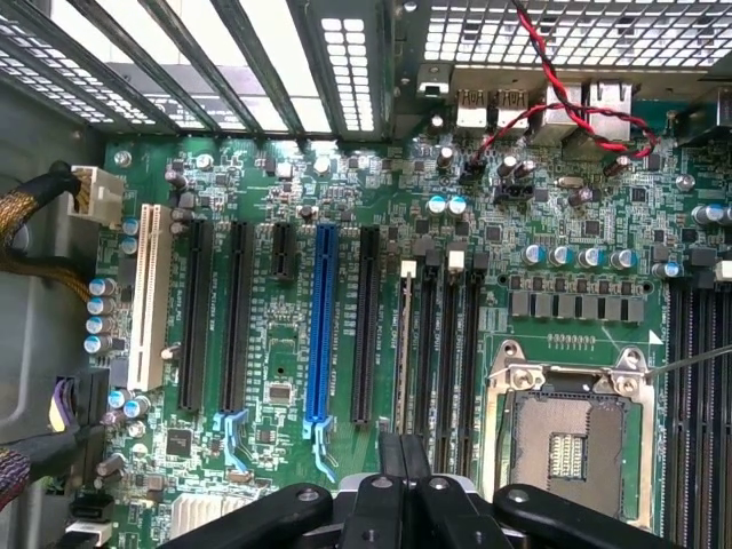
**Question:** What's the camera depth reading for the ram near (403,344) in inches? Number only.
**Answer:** 8.3

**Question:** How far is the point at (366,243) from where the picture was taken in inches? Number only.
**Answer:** 8.2

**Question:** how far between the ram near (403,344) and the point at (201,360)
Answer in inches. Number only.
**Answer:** 3.8

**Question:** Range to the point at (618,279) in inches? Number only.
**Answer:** 8.2

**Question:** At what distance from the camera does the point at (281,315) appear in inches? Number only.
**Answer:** 8.5

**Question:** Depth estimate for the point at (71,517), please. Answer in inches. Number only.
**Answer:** 8.3

